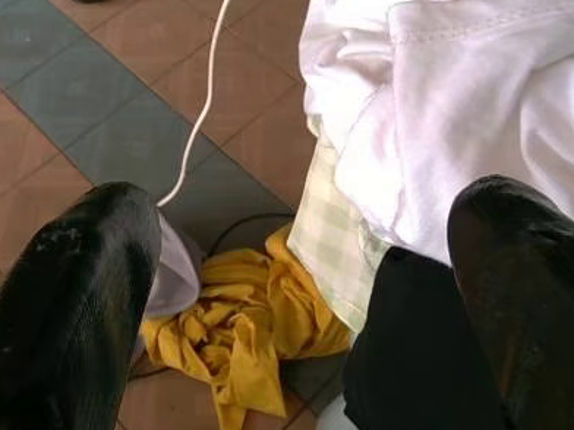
Q: From where the camera is, is the white garment near (527,50) the more distant one compared to point (246,338)? (Y/N)
A: N.
Q: Does point (350,149) lie farther from the camera than the yellow rag near (235,321)? (Y/N)
A: N.
Q: What's the depth of point (377,180) in this frame in inches? Reply in plain English.
A: 7.4 in, roughly.
Q: Estimate the distance that separates the yellow rag near (235,321) and the white garment near (527,50). (Unit: inches) Reply in plain English.
A: That's roughly 25.9 in.
Q: Figure out the depth difference between point (30,170) and the closer point (35,293)
(Unit: inches) Reply in plain English.
A: by 34.2 in
